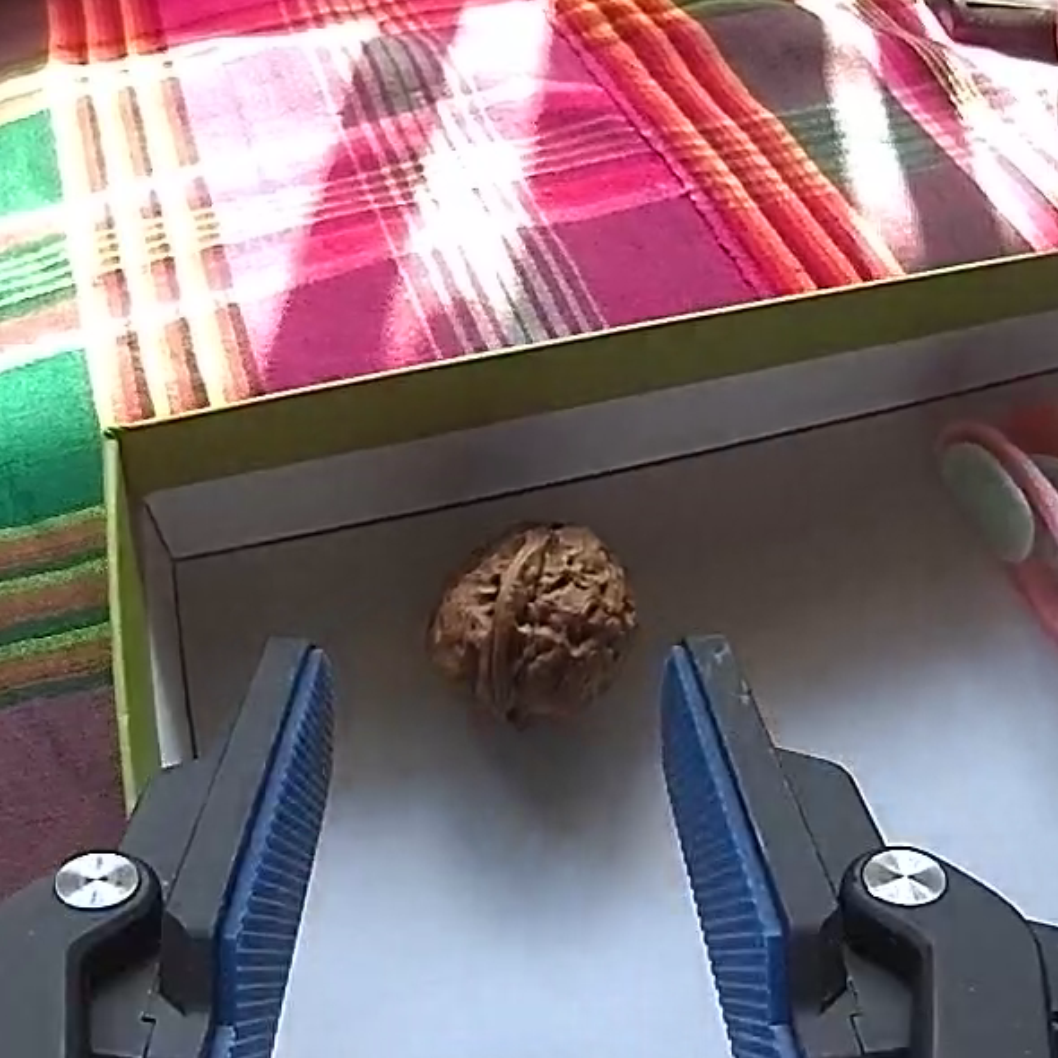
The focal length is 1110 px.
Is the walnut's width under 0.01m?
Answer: no
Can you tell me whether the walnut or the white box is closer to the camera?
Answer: Between the walnut and the white box, the one more in the foreground is the walnut.
